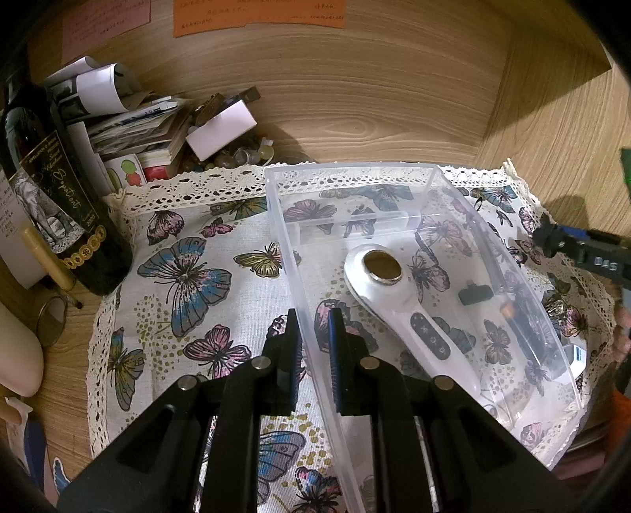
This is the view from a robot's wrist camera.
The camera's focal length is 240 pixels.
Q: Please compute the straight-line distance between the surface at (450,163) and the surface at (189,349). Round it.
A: ~0.50 meters
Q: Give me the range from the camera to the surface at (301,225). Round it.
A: ~0.24 meters
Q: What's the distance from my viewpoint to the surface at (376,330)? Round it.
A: ~0.17 meters
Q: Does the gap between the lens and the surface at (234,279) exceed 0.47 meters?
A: Nope
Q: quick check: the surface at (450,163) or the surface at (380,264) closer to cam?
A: The surface at (380,264)
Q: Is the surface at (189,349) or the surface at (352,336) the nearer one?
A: The surface at (352,336)
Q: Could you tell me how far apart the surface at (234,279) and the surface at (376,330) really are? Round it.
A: ~0.12 meters
